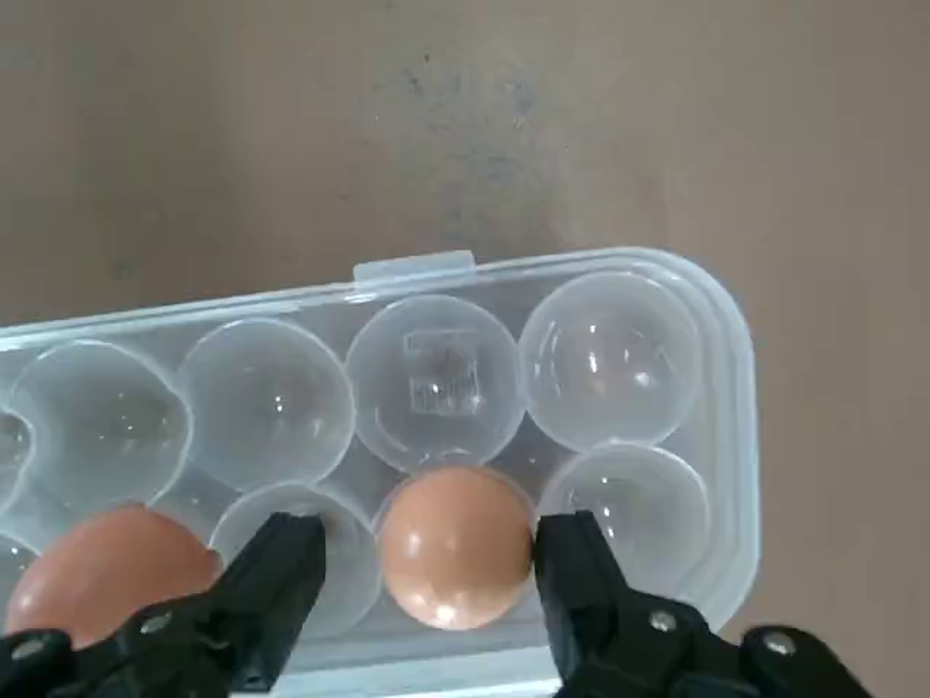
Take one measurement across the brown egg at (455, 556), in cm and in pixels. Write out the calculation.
Actual size ≈ 3.8 cm
Opposite edges: (455, 467), (455, 628)
Apparent size = 628 - 467 = 161 px
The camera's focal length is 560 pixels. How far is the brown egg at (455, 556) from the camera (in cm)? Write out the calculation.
Depth = focal length · actual size / apparent size = 560 · 3.8 / 161 = 13.2 cm
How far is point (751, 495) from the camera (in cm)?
14.6
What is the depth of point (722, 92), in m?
0.167
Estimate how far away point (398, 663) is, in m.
0.166
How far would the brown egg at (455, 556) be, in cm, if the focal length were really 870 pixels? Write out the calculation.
Depth = focal length · actual size / apparent size = 870 · 3.8 / 161 = 20.5 cm
